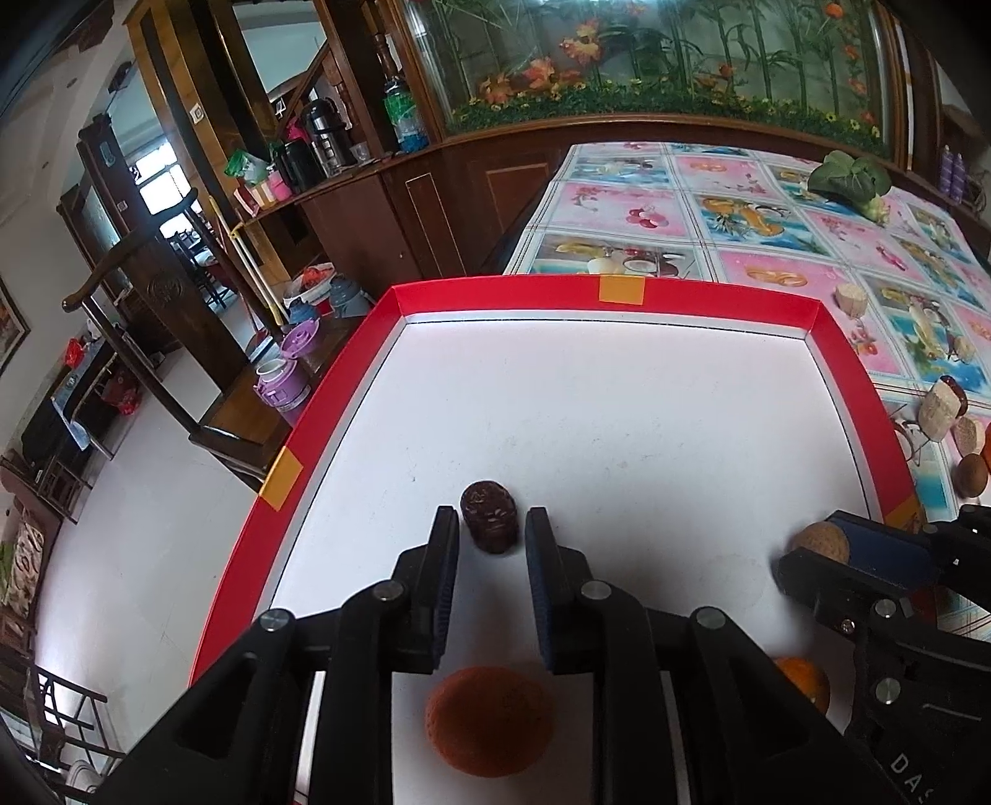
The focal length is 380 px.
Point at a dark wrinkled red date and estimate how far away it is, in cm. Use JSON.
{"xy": [488, 516], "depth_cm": 12.1}
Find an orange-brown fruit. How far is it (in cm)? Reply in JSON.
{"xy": [490, 722], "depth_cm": 7.2}
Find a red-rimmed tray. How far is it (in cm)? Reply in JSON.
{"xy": [620, 304], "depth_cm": 19.6}
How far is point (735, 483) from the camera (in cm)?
12.7
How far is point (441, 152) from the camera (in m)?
1.125
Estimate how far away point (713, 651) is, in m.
0.054
